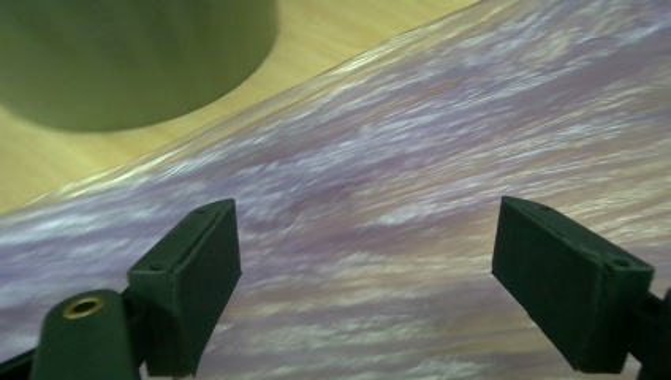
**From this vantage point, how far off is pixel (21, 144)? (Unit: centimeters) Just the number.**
15.7

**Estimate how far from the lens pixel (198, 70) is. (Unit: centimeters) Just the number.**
15.6

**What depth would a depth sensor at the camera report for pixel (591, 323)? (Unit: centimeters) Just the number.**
6.0

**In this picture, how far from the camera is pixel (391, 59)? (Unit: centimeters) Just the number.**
19.4

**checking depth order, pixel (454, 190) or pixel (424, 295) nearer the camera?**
pixel (424, 295)

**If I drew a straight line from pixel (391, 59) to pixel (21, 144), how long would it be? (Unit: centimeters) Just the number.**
18.7

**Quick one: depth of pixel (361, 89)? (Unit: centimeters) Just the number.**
18.1

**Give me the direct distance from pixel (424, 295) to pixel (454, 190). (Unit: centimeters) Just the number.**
4.9

